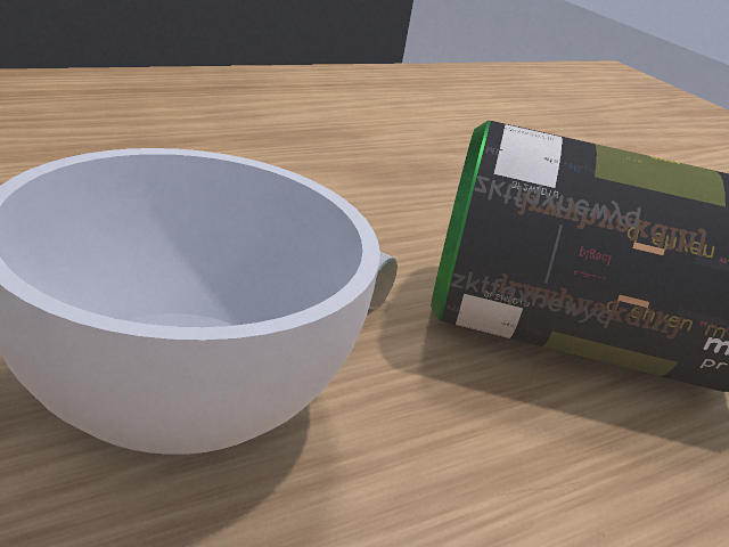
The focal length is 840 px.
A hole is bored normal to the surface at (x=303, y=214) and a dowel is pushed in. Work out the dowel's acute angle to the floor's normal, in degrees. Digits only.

87

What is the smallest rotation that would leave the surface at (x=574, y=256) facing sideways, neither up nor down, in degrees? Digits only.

19

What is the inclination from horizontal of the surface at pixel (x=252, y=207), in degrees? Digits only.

84

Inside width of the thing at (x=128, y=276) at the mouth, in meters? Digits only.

0.10

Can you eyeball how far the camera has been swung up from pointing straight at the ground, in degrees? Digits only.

61

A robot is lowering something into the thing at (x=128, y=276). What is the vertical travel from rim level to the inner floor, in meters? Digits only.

0.05

